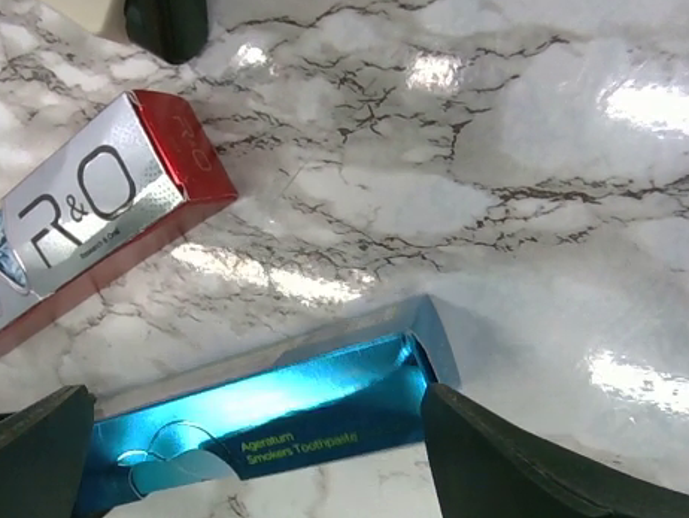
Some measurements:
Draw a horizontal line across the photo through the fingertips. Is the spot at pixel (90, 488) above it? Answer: No.
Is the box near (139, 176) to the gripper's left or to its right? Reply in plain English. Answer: To center on the box near (139, 176), the arm must translate left.
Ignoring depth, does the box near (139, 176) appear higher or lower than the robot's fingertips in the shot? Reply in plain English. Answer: In the shot, the box near (139, 176) appears higher than the robot's fingertips.
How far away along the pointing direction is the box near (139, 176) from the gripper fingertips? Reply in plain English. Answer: Depth-wise, along the approach, the box near (139, 176) lies in front of the fingers by 99 millimeters.
